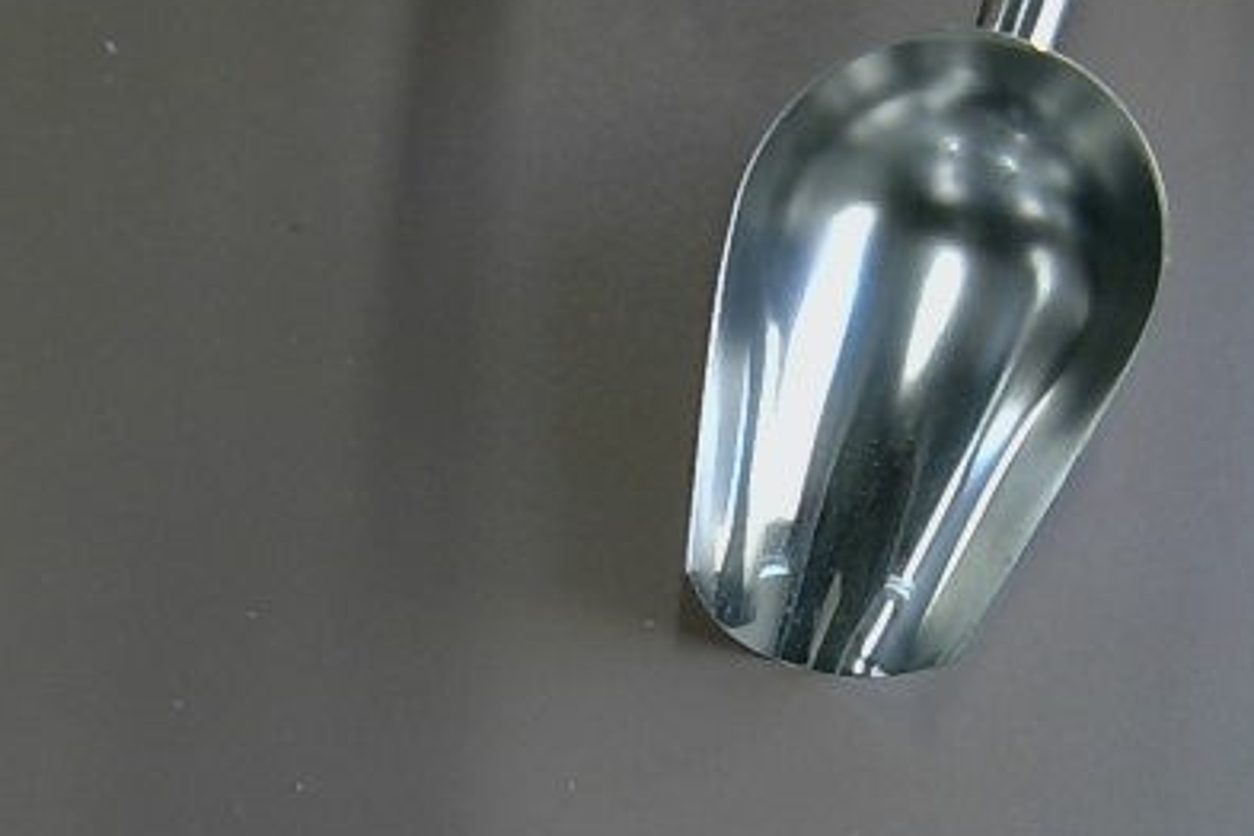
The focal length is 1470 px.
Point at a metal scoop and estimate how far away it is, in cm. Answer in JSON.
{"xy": [952, 212], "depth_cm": 33.6}
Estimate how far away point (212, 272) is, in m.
0.366
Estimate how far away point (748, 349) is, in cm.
33.7
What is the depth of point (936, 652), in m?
0.346
